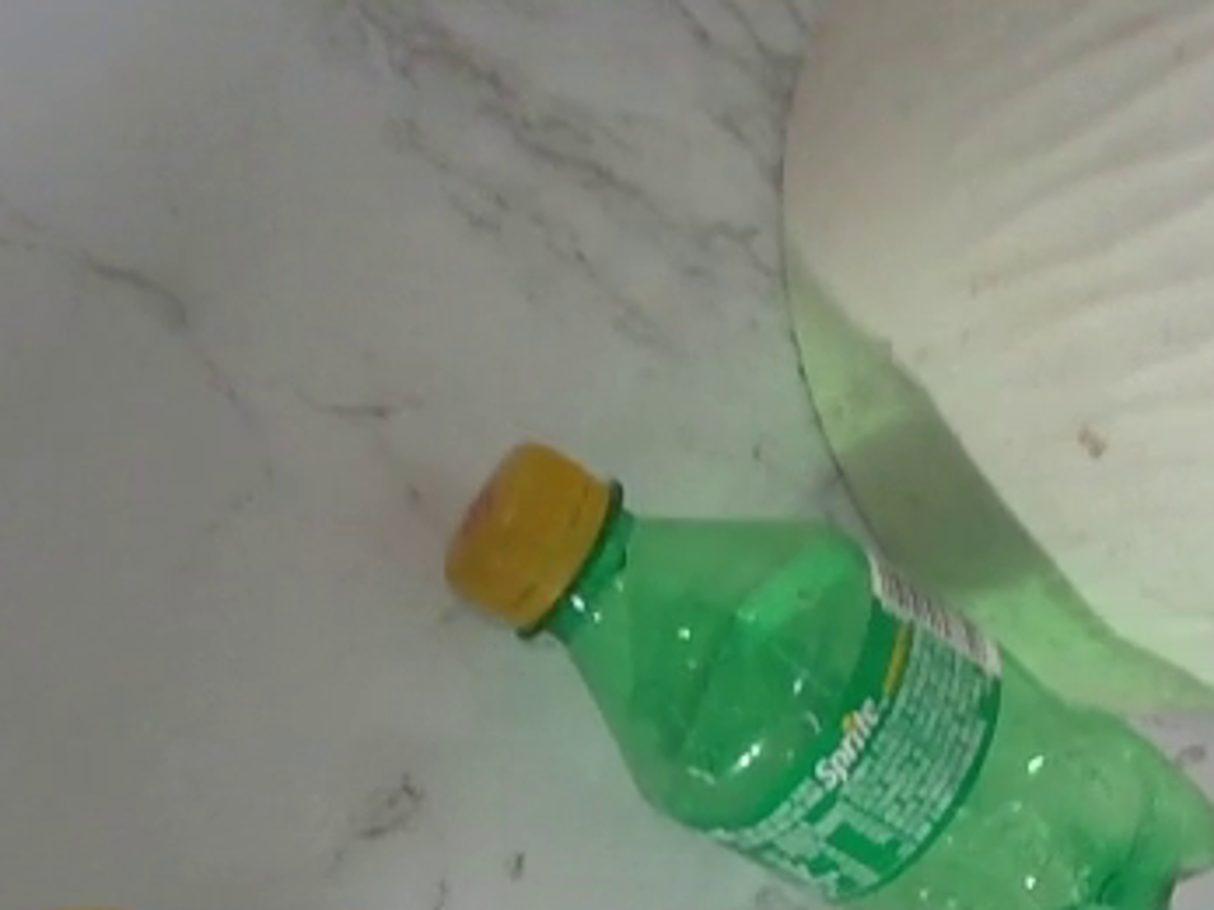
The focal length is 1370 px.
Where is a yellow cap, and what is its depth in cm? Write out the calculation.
Location: (526, 537)
Opposite edges: (481, 605), (576, 462)
Size in pixels = √((576 - 481)² + (605 - 462)²) = 172 px
Real size ≈ 2.9 cm
Depth = focal length · real size / size in pixels = 1370 · 2.9 / 172 = 23.1 cm
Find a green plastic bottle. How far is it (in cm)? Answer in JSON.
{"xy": [799, 708], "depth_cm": 23.1}
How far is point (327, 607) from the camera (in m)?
0.238
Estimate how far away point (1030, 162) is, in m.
0.240
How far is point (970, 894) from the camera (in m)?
0.249
